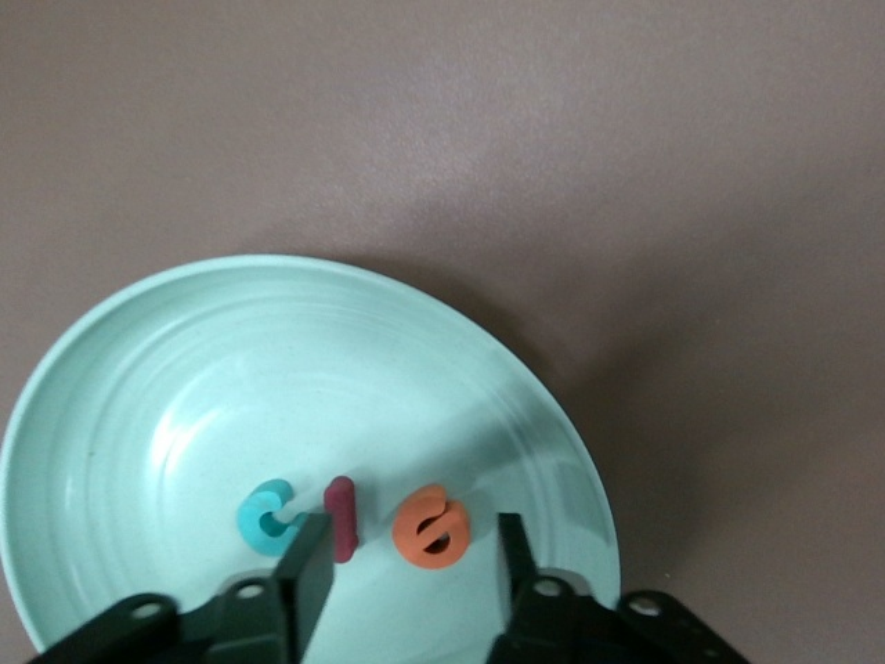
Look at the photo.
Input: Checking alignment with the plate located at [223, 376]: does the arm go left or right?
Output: Left
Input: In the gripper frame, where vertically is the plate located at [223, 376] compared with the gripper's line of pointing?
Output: 4.9 cm up
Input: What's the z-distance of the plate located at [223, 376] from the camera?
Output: 17.2 cm
